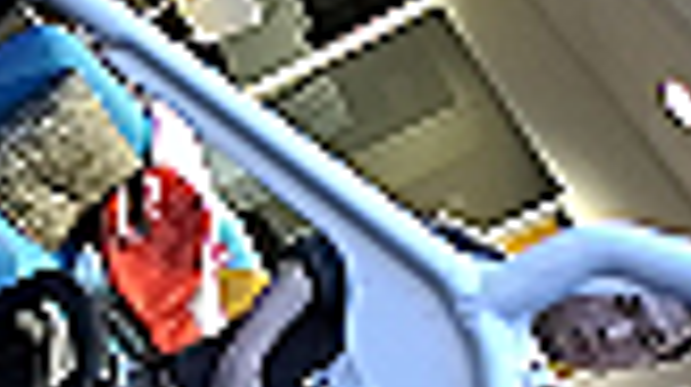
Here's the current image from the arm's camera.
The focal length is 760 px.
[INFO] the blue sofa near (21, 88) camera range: 159 centimetres
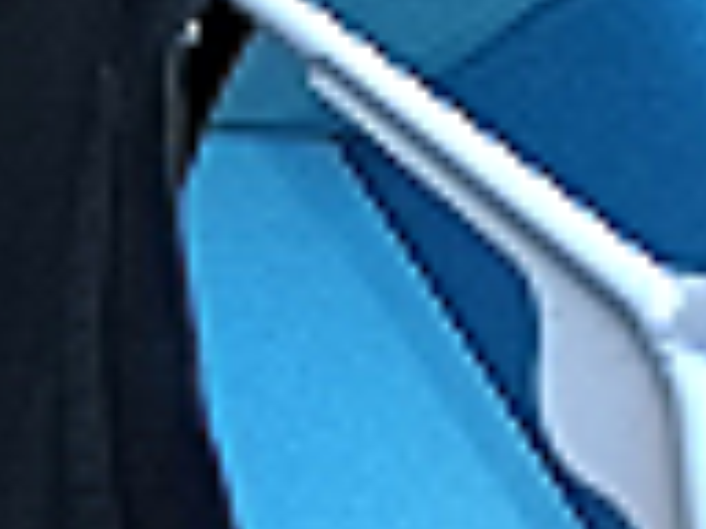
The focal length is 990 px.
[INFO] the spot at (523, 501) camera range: 78 centimetres
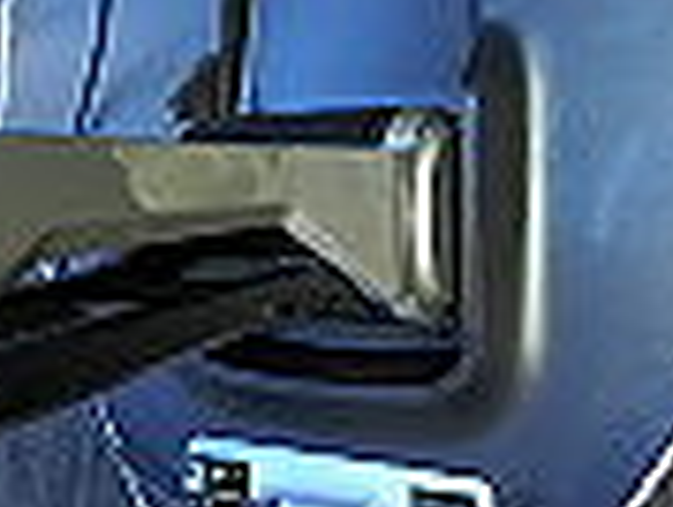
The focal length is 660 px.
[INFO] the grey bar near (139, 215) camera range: 20 centimetres
